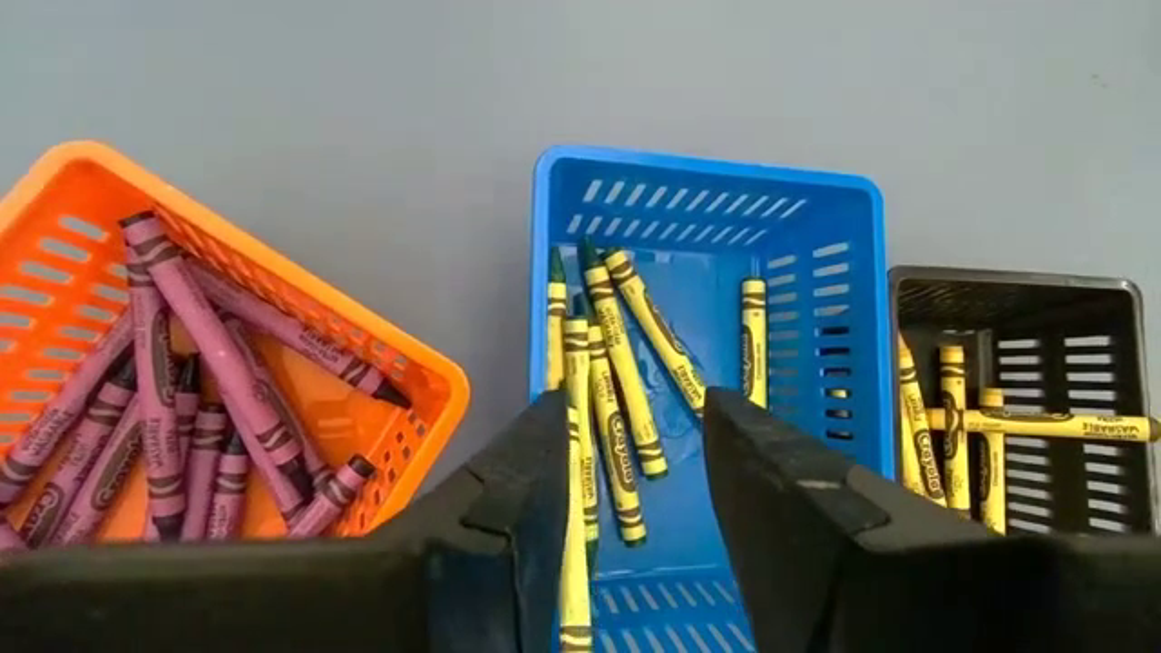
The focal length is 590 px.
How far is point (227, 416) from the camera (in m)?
0.182
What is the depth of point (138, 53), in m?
0.194
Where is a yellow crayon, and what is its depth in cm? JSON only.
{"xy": [610, 425], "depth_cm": 21.0}
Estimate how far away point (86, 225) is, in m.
0.149
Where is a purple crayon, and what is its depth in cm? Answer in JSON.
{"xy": [320, 514], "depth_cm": 17.8}
